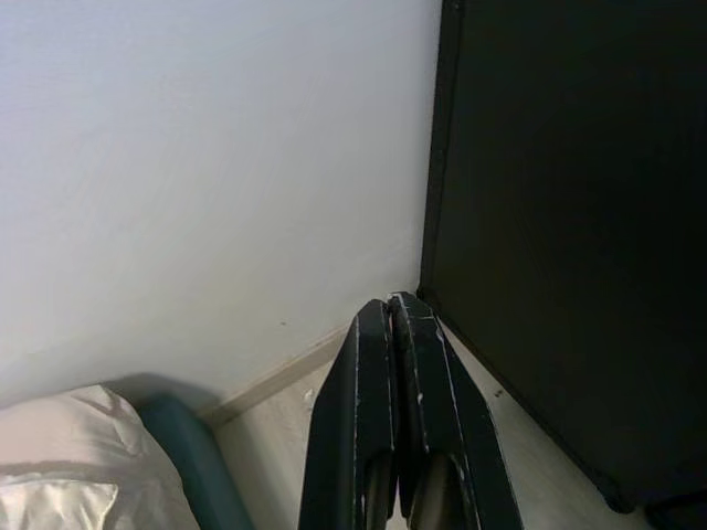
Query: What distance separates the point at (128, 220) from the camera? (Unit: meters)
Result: 0.457 m
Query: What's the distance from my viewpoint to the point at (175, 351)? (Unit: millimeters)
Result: 646 mm
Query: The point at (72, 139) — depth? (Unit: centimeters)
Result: 37.8 cm
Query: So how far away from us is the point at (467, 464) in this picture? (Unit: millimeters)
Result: 63 mm
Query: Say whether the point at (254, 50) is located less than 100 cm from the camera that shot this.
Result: yes
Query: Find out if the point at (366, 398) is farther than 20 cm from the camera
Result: no
